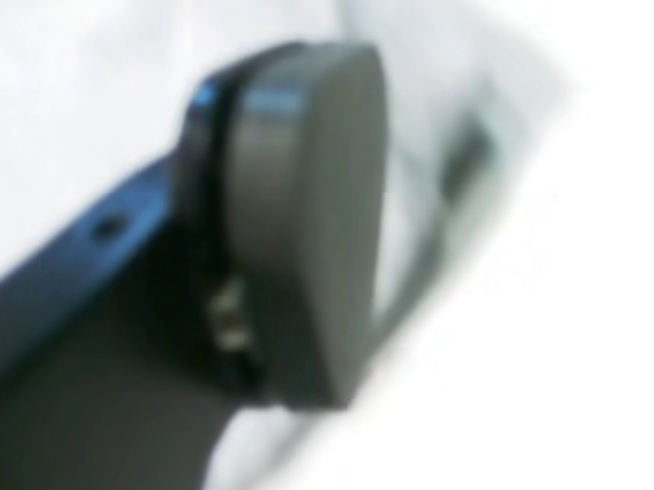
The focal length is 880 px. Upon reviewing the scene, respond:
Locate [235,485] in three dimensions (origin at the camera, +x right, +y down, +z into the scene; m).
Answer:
(-0.016, 0.048, 0.194)

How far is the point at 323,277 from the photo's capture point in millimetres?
91

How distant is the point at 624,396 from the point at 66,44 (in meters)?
0.180

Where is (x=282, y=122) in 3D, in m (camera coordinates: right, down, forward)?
(-0.004, -0.012, 0.086)

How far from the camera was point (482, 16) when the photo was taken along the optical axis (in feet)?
0.587

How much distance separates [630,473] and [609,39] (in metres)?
0.080

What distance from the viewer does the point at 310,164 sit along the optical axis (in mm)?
86

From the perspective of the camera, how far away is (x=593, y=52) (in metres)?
0.162

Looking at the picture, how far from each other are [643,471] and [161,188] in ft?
0.314

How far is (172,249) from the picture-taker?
85 mm

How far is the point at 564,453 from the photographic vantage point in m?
0.152

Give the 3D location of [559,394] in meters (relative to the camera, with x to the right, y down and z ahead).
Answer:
(0.041, 0.027, 0.154)

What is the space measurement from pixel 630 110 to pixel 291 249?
0.307ft

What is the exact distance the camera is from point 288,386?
0.097 metres

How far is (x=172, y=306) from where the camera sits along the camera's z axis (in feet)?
0.282

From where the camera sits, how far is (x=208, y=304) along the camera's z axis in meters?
0.091
